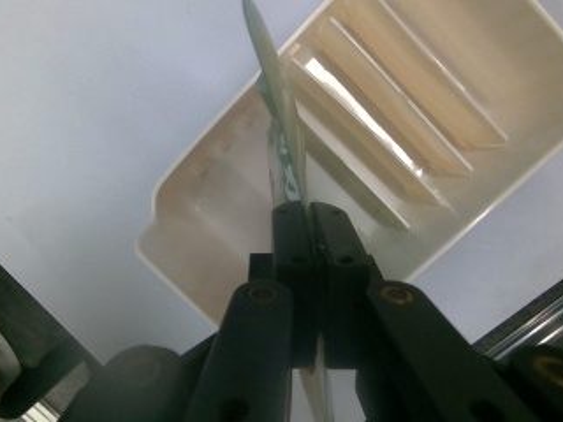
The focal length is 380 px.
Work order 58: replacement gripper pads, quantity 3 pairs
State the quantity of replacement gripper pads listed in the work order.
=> The work order lists 3 pairs of replacement gripper pads.
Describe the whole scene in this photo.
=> A black gripper holds a thin, flat, pale greenish item seen nearly edge-on. Behind it, a cream-coloured plastic tray with raised parallel dividers sits on a pale, plain surface. Dark and metallic parts show at the lower left and right edges.
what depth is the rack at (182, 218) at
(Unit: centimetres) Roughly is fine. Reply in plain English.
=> Its depth is about 28 centimetres.
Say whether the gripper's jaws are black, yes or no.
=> Yes, they are black.
